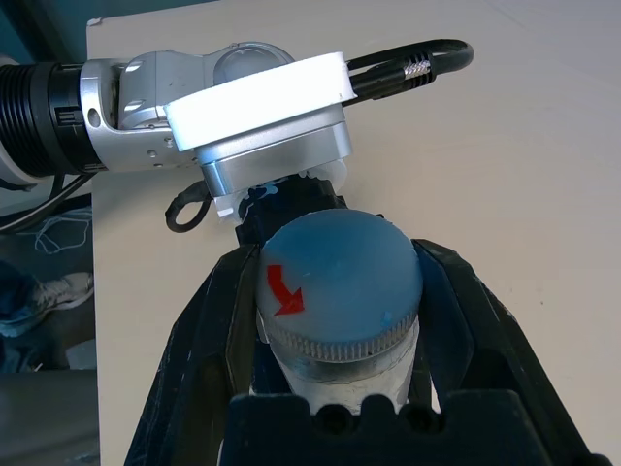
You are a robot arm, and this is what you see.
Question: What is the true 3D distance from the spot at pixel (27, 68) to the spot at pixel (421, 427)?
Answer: 22.8 cm

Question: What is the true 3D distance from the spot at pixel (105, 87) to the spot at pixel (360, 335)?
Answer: 16.9 cm

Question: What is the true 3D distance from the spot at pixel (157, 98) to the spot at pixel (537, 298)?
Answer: 29.5 cm

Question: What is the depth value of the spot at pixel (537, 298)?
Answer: 29.2 cm

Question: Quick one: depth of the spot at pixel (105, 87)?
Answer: 18.4 cm

